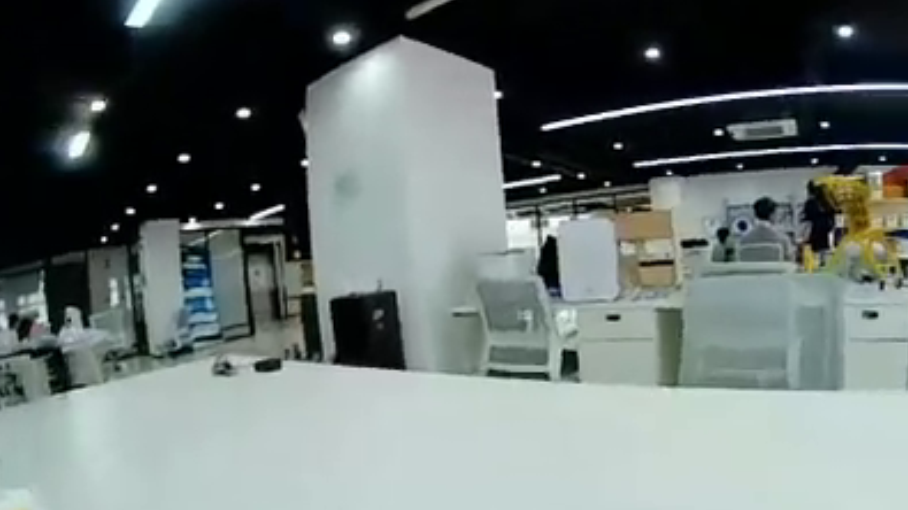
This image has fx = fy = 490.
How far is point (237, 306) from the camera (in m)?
5.162
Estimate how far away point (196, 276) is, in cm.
504.3
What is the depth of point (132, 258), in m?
5.290
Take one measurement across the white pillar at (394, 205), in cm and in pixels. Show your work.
Real size ≈ 142.5 cm
Edges: (308, 208), (504, 202)
Size in the image = √((504 − 308)² + (208 − 202)²) = 196 px
